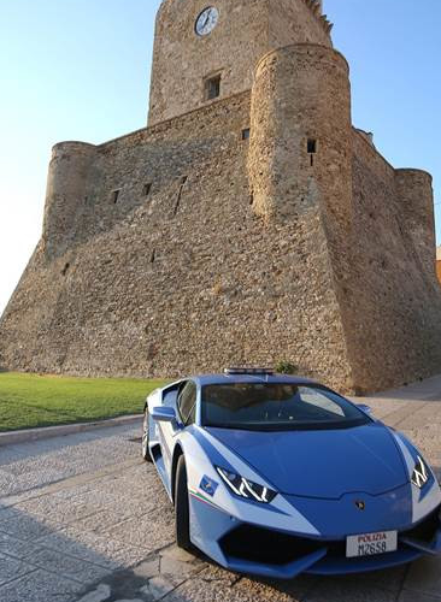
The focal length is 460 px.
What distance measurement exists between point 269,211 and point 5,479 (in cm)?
1113

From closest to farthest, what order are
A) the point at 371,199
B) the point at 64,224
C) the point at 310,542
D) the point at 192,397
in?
the point at 310,542
the point at 192,397
the point at 371,199
the point at 64,224

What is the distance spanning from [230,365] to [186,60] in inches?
727

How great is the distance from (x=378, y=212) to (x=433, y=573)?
17186 mm

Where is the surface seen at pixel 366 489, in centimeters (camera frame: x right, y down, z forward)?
(80, 103, 253)

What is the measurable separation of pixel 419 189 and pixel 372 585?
75.1ft

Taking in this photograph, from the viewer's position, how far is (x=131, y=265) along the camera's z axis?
58.6 feet

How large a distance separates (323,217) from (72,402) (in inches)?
328

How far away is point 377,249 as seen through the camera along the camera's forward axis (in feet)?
53.9

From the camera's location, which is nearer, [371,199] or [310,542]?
[310,542]

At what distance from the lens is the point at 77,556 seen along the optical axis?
2.93 meters

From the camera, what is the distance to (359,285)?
13.7 metres

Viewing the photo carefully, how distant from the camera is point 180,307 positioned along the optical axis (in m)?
15.4

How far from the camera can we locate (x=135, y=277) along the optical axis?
1742 centimetres

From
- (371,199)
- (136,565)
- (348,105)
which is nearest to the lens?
(136,565)

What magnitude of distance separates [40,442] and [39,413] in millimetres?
1456

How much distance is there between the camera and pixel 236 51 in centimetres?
2159

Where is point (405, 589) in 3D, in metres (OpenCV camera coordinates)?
(0.97, 1.51, 2.45)

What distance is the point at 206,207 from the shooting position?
16.4m

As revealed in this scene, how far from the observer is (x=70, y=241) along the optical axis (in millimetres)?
20887

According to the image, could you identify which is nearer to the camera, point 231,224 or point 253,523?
point 253,523

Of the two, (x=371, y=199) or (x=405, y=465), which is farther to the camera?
(x=371, y=199)

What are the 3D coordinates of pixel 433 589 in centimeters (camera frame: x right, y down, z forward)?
(112, 152, 246)
